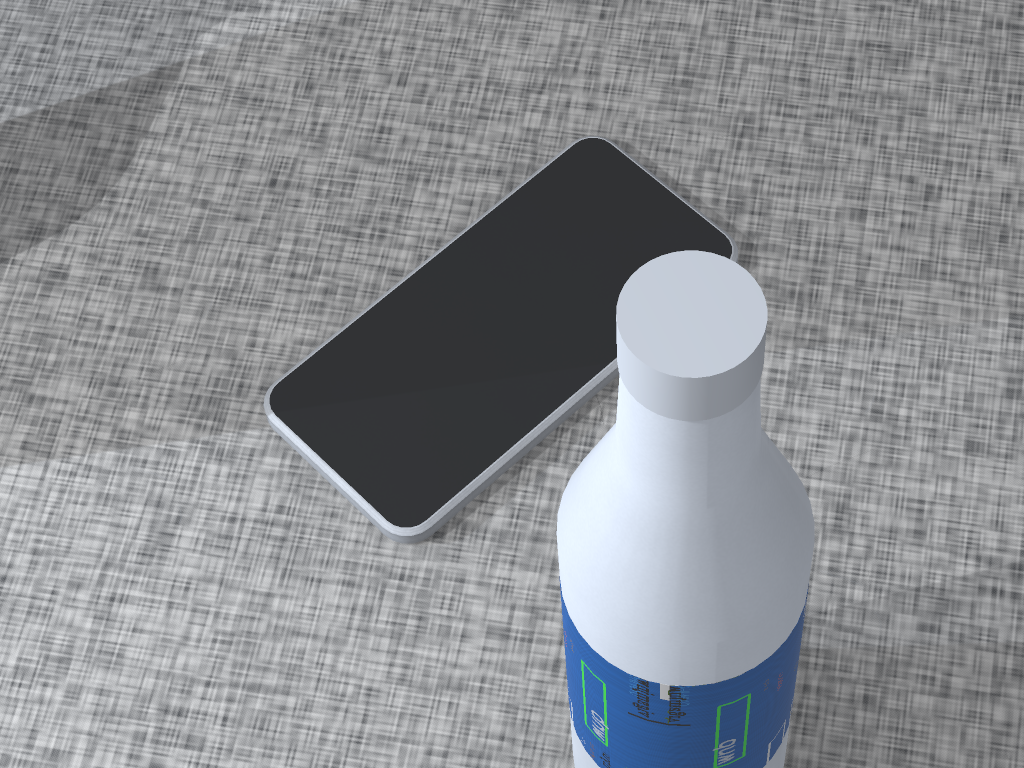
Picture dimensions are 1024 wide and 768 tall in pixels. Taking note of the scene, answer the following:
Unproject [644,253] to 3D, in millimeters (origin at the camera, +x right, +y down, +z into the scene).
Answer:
(42, -41, 735)

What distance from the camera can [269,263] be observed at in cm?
75.0

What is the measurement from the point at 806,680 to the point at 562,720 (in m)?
0.071

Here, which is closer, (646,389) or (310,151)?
(646,389)

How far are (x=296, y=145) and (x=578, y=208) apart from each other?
10.1cm

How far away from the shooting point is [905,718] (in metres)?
0.659

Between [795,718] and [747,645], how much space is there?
5.38 inches

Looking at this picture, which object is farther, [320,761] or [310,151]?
[310,151]

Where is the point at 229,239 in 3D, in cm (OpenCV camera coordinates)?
(-9.2, -4.7, 75.6)

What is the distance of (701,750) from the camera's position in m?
0.579

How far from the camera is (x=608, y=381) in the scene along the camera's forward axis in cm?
71.8

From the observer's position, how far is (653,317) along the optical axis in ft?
1.508

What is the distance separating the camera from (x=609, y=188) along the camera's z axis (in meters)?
0.749

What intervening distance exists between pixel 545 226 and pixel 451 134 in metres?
0.055

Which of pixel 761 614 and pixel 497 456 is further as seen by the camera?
pixel 497 456

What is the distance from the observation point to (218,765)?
663 mm

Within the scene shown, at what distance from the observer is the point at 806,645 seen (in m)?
0.672
